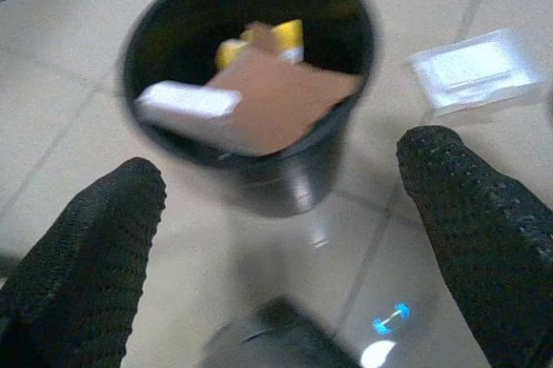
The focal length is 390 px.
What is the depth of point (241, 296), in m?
0.54
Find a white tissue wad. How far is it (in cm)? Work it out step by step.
Location: (481, 70)
Endpoints: (423, 87), (528, 57)
Size in the image = √((528 − 423)² + (87 − 57)²) = 109 px
True size ≈ 17.3 cm
Distance from the camera = focal length × true size ÷ size in the image = 390 × 17.3 ÷ 109 = 61.9 cm
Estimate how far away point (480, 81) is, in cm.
58.3
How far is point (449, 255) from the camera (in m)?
0.08
